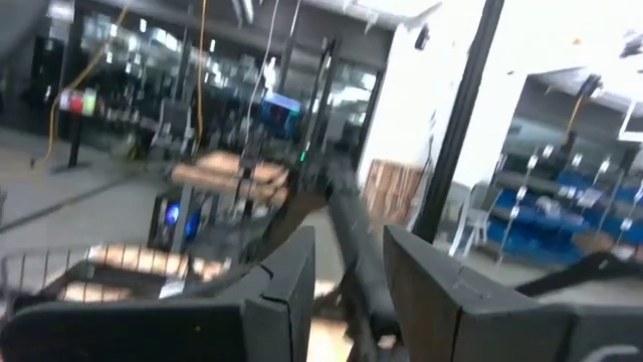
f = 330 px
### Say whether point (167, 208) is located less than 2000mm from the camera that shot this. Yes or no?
No

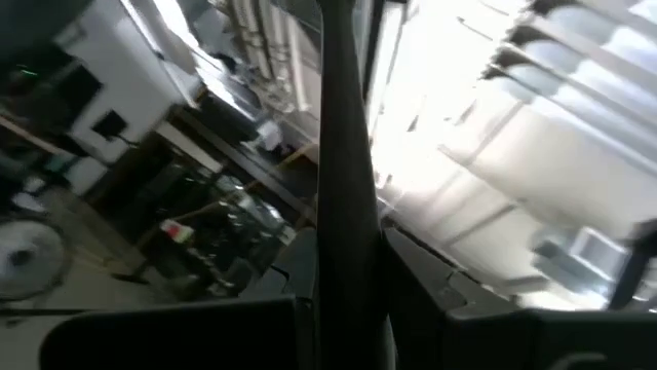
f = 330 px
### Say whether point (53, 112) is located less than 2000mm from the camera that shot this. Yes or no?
No

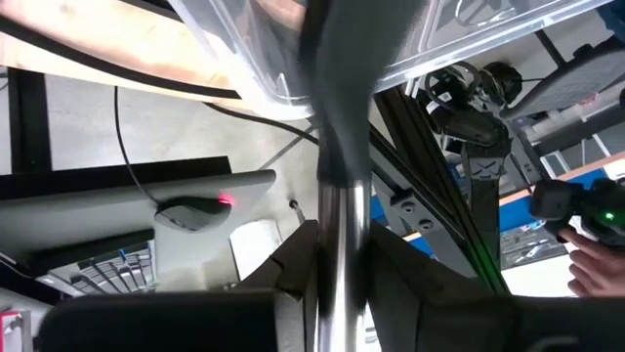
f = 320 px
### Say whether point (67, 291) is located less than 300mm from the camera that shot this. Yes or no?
No

